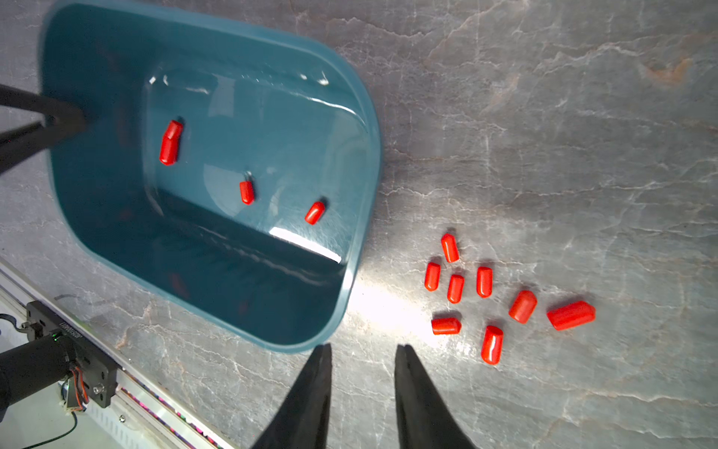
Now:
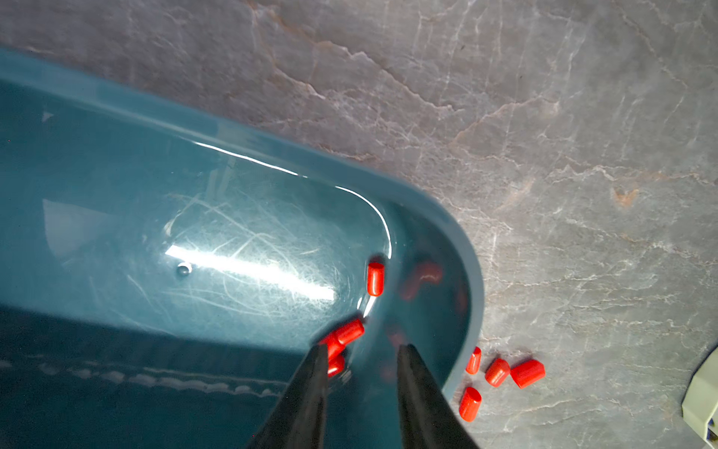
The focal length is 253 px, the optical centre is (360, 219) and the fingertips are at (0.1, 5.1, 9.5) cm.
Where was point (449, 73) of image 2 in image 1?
[415, 9]
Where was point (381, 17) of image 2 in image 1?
out of view
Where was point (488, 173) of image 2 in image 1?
[466, 79]
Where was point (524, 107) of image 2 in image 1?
[489, 13]
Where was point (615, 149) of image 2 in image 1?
[625, 20]
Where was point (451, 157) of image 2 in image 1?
[427, 72]
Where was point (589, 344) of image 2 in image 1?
[690, 296]
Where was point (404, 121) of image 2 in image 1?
[386, 54]
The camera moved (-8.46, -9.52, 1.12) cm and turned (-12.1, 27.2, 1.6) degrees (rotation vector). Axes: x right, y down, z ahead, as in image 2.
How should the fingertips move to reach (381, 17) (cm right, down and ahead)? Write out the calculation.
Same point in image 1: out of view, so can't triangulate
Estimated depth ~ 11.2 cm
Right of the camera ~ 0.9 cm
Down from the camera ~ -8.3 cm
Offset = (right, down, depth) - fingertips = (0.9, -8.3, 11.2) - (0.1, 5.1, 9.5) = (0.8, -13.4, 1.7) cm
Is that point where the fingertips would close? no
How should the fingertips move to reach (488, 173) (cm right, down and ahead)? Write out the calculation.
Same point in image 1: (466, 79)
Lens distortion: small
Without the rotation = (466, 79) rotated by (12.1, -27.2, -1.6) degrees = (341, 13)
Parallax in y = 13 - 173 = -160 px
Pixels from centre = 13 - 219 = -206 px
Depth = (focal length * move down - pixels from centre * move ahead) / parallax = (253 * (-9.52) - (-206) * 1.12) / (-160) = (-2408.56 - (-230.72)) / (-160) = -2177.84 / (-160) = 13.6 cm
Right of the camera ~ 6.9 cm
Down from the camera ~ -2.3 cm
Offset = (right, down, depth) - fingertips = (6.9, -2.3, 13.6) - (0.1, 5.1, 9.5) = (6.8, -7.4, 4.1) cm
Is that point where the fingertips would close? no
